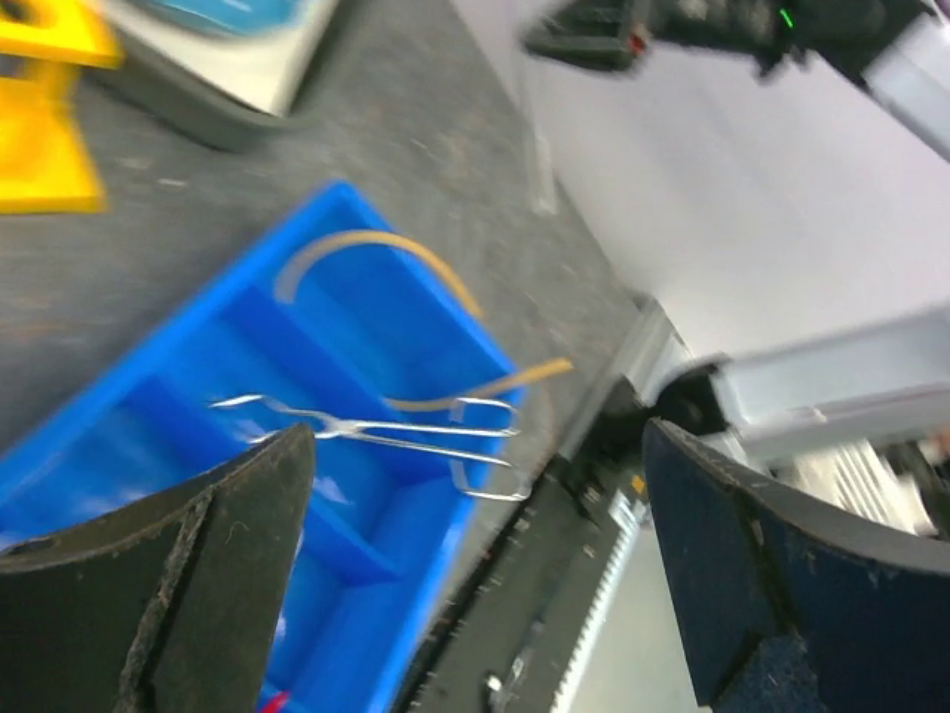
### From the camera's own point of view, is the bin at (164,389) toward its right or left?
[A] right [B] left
B

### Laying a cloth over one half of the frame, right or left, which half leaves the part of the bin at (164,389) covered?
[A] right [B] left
B

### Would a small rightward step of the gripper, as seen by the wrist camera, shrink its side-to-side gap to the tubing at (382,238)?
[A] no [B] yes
A

